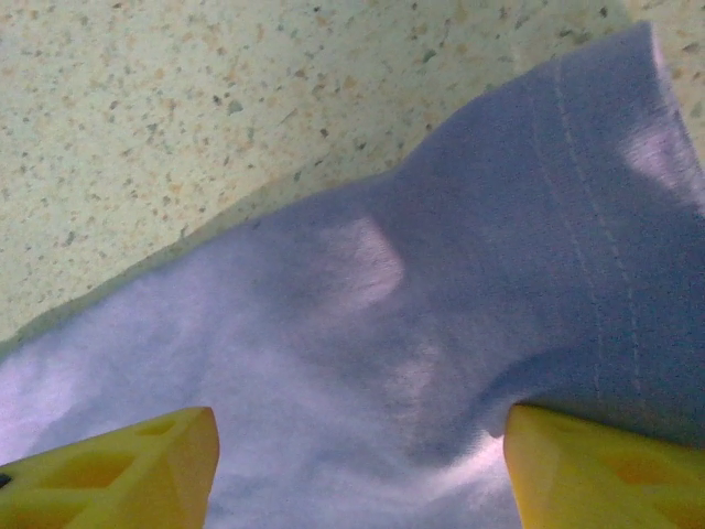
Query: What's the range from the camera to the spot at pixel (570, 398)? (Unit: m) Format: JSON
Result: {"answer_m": 0.095}
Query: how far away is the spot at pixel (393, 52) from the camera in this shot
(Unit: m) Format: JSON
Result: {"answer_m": 0.105}
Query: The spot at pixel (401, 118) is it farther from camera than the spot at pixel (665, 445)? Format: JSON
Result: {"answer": true}
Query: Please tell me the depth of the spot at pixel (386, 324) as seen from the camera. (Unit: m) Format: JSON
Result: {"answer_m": 0.118}
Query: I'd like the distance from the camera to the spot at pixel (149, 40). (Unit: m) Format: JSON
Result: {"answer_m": 0.139}
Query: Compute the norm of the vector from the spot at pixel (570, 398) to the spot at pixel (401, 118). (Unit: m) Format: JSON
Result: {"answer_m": 0.076}
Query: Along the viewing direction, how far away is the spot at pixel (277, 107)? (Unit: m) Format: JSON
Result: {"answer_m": 0.123}
